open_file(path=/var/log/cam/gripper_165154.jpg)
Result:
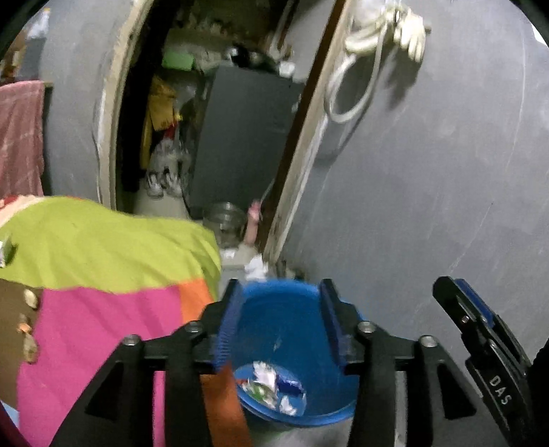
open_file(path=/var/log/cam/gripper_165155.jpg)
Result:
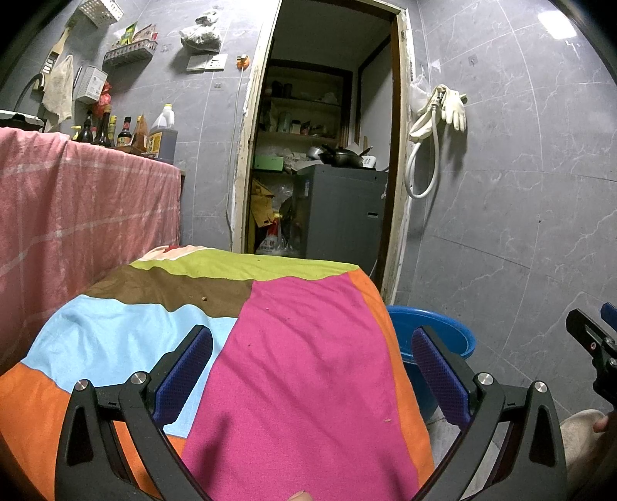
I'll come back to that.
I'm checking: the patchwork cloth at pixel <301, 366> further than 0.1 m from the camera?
Yes.
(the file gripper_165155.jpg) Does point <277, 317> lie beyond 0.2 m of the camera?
Yes.
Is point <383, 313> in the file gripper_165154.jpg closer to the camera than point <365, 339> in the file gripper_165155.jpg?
No.
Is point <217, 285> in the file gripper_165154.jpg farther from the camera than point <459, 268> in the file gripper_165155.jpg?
No.
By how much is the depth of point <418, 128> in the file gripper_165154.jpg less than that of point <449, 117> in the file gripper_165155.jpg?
0.167 m.
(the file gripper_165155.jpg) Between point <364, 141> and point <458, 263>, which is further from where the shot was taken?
Point <364, 141>.
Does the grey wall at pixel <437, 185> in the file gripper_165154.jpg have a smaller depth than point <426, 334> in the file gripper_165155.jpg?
No.
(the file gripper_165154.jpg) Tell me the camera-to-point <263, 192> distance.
1.251 m.
